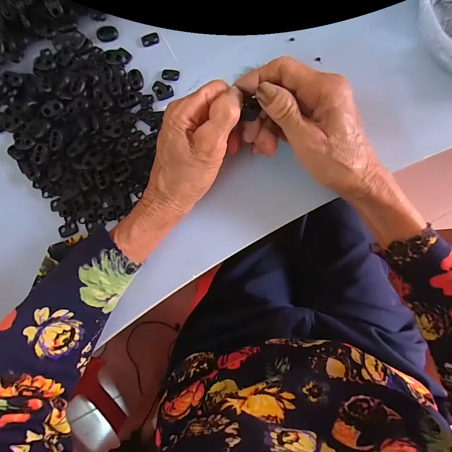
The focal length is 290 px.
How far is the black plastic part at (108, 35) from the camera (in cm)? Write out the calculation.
Endpoints: (96, 34), (118, 34)
Physical size ≈ 2.3 cm
Size in the image = 118 - 96 = 22 px
Distance = focal length × physical size / size in the image = 290 × 2.3 / 22 = 30.3 cm
